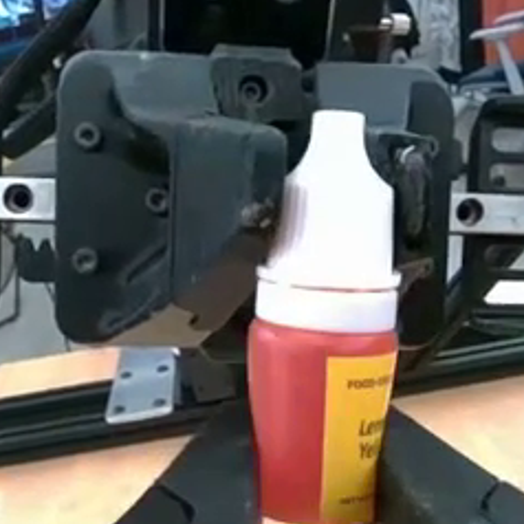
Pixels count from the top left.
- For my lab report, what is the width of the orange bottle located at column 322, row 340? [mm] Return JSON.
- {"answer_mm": 17}
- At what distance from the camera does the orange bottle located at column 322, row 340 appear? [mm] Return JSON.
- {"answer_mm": 83}
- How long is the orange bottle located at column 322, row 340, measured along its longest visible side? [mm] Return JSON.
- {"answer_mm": 50}
